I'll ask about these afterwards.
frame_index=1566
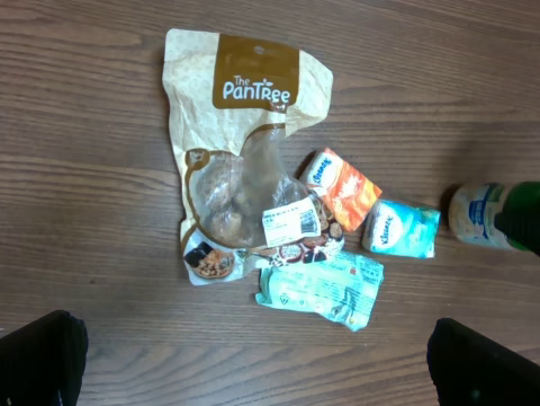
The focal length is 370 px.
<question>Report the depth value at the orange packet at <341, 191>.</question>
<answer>Depth: 35.3 centimetres.</answer>
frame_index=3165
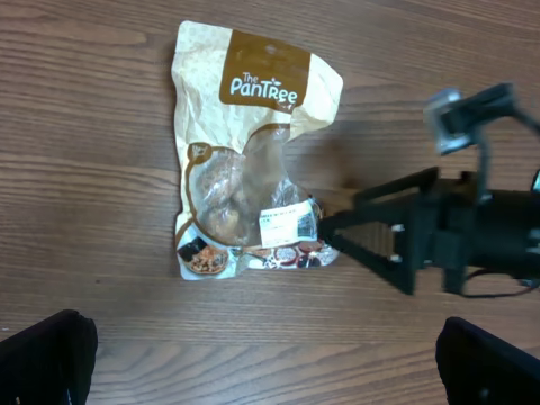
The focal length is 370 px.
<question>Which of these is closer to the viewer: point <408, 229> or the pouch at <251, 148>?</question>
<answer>Point <408, 229>, by the look of it.</answer>
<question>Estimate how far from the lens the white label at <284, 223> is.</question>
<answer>Maybe 30.7 centimetres.</answer>
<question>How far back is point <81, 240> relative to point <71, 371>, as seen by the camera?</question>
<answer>Point <81, 240> is 22.5 centimetres farther back.</answer>
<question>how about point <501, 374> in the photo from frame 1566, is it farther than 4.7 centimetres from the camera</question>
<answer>yep</answer>
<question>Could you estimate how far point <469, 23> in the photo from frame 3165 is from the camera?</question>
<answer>About 42.7 centimetres from the camera.</answer>
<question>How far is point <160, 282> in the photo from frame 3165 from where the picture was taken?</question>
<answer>Point <160, 282> in the photo from frame 3165 sits about 33.1 centimetres away.</answer>
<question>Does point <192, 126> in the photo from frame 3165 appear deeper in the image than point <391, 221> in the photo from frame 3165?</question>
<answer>yep</answer>
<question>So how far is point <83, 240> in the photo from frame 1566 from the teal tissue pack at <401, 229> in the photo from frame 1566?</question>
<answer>Roughly 29.7 centimetres in a straight line.</answer>
